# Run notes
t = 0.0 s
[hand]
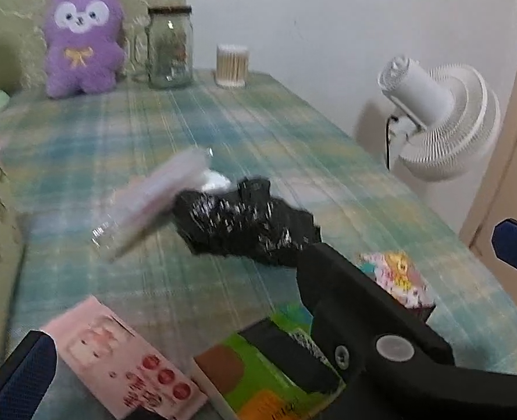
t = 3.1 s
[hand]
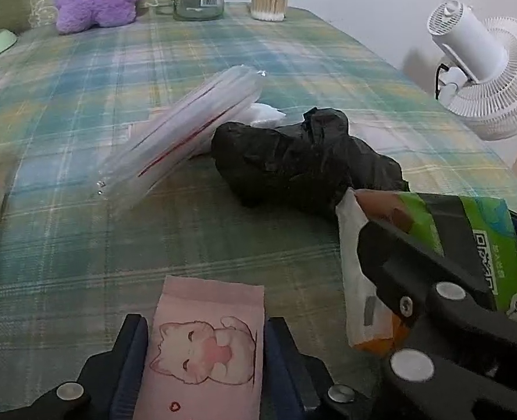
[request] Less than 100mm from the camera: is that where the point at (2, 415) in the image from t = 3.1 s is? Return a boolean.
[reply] True
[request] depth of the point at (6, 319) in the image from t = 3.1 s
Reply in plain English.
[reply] Close to 116mm.
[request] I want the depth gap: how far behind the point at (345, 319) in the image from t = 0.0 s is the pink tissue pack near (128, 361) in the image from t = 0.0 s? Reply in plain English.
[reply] 84mm behind.
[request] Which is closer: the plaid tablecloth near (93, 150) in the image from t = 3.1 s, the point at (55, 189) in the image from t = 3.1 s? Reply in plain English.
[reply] The point at (55, 189) in the image from t = 3.1 s is nearer.
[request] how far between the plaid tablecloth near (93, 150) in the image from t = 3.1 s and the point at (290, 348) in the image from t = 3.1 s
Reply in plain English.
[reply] roughly 173mm
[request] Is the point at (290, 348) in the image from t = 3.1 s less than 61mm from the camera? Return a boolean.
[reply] False
